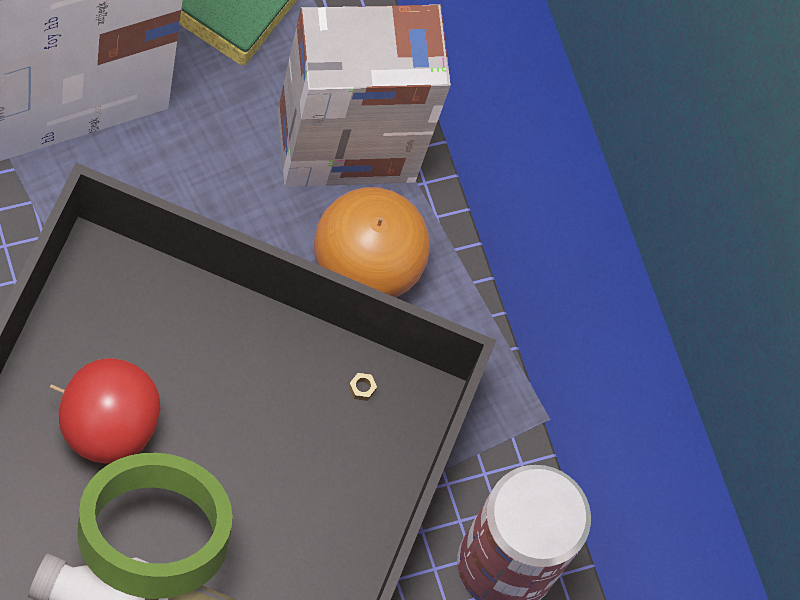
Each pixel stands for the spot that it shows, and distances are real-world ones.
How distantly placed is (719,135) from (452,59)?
1.317 feet

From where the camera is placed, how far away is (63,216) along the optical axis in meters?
1.658

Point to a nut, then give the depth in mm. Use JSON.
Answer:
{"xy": [358, 393], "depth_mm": 1695}

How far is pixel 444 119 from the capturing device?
2484mm

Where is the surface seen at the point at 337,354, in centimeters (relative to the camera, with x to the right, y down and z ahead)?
(-4.2, 3.7, 171.2)

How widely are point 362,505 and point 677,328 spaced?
798 mm

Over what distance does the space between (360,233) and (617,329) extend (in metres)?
0.795

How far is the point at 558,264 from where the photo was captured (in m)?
2.445

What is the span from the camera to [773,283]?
2.155 meters

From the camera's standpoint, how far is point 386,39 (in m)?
1.630

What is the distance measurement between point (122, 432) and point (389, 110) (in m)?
0.273

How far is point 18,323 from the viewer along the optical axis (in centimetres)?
166.0

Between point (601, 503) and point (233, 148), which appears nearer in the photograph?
point (233, 148)

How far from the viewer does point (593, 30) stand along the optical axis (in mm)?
2436

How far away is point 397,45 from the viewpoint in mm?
1630

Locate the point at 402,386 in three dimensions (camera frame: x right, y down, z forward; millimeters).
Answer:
(2, 59, 1711)

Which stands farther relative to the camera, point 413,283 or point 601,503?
point 601,503

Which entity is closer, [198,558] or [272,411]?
[198,558]
